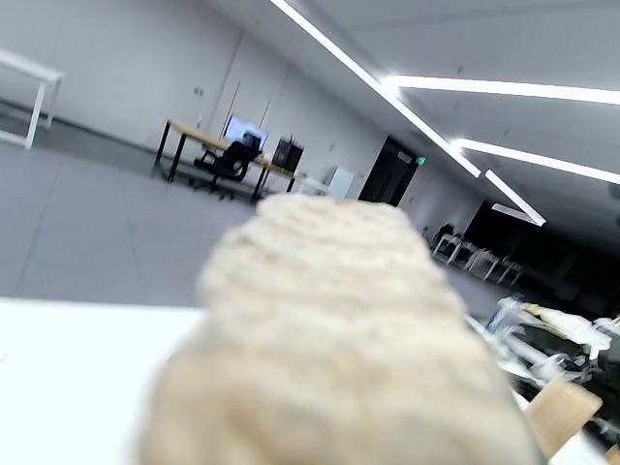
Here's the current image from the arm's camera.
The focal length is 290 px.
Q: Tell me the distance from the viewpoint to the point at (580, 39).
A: approx. 2.11 metres
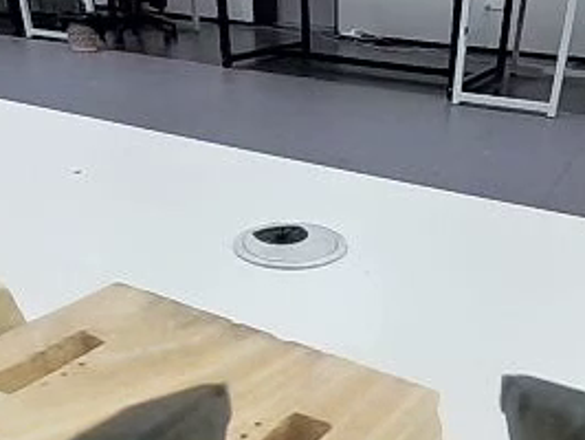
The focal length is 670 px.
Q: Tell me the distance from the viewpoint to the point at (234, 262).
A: approx. 0.33 metres
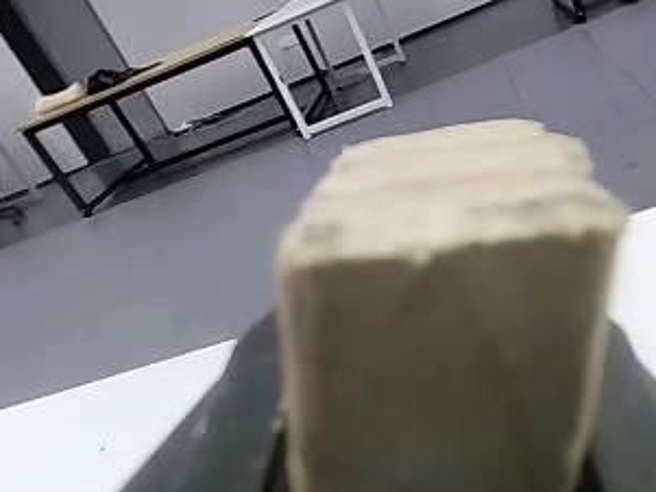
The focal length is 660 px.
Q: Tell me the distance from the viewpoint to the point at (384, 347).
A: approx. 0.06 metres
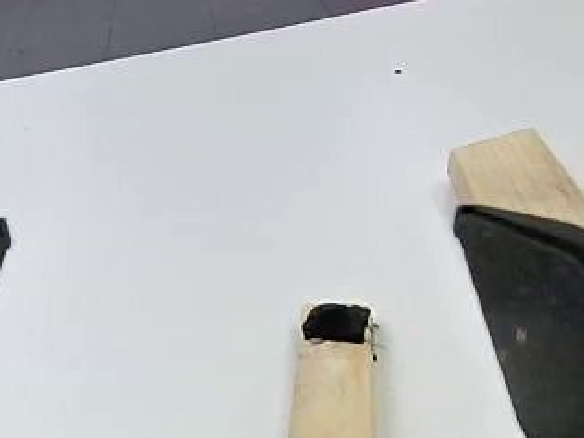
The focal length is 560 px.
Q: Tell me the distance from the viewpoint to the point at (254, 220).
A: approx. 0.30 metres
